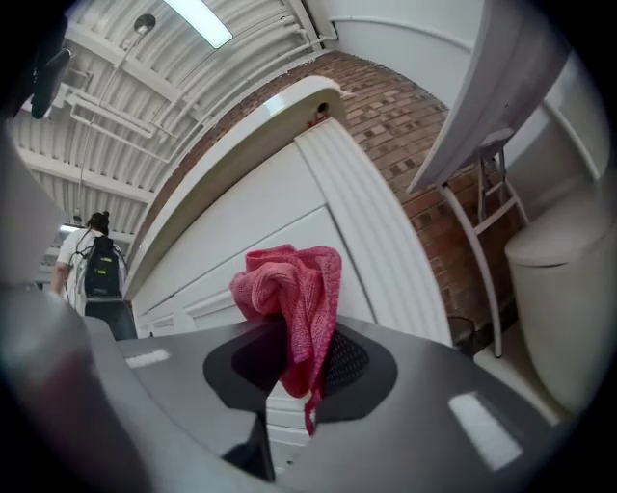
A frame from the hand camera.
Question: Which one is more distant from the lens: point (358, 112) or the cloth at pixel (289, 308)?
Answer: point (358, 112)

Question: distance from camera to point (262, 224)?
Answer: approx. 14.6 cm

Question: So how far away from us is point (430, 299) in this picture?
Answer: approx. 8.6 cm

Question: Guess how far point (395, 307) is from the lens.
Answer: approx. 9.5 cm

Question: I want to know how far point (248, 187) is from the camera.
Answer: approx. 16.2 cm

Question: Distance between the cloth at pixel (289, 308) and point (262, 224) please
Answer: approx. 9.0 cm

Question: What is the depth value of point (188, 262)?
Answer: approx. 19.6 cm

